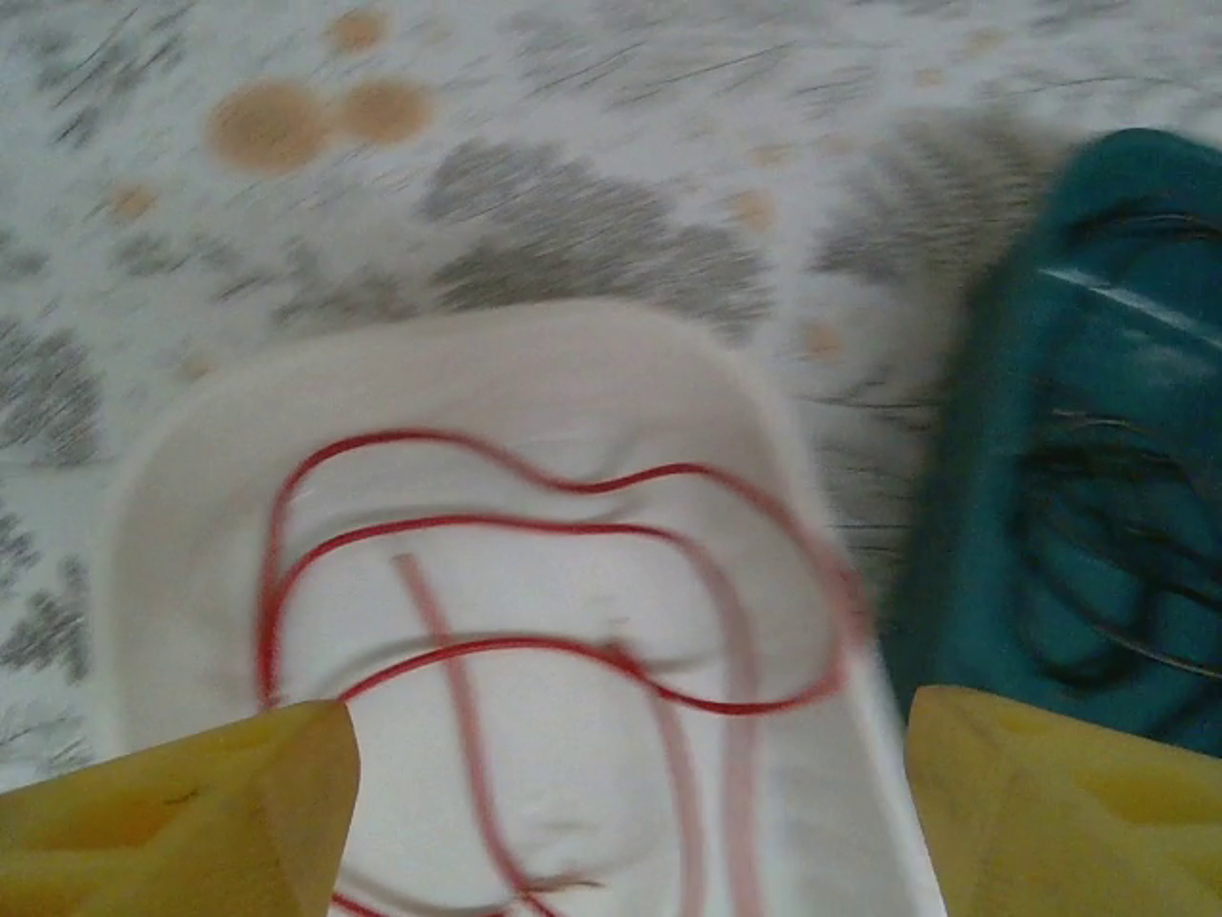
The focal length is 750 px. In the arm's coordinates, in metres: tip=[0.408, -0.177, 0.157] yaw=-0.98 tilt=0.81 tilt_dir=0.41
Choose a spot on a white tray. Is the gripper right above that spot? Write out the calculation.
White tray: pixel (172, 478)
Where the gripper would land: (551, 726)
Error right in the image ≈ -0.108 m
Error up in the image ≈ 0.067 m
Image right, in the arm's axes = (cos(yaw), sin(yaw)) = (cos(-0.98), sin(-0.98)) = (0.557, -0.830)
Image up, in the arm's axes = (-sin(yaw), cos(yaw)) = (0.830, 0.557)
Move = error right · image right + error up · image up = -0.108 · (0.557, -0.830) + 0.067 · (0.830, 0.557) = (-0.005, 0.127) m
Target = tip + move = (0.408, -0.177) + (-0.005, 0.127) = (0.403, -0.050) m
Distance to move = √((-0.005)² + 0.127²) = 0.127 m
Lined up (within 0.02 m)? 0.127 ≥ 0.02, so no
